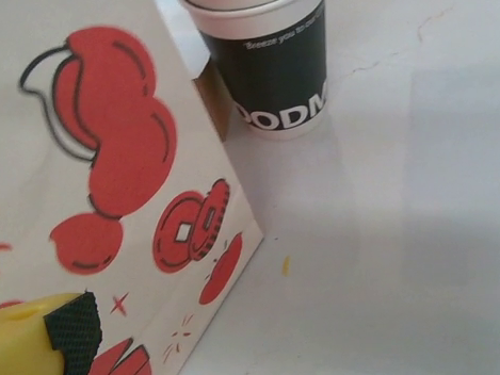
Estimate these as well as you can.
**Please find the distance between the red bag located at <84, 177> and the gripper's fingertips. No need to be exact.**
~8 centimeters.

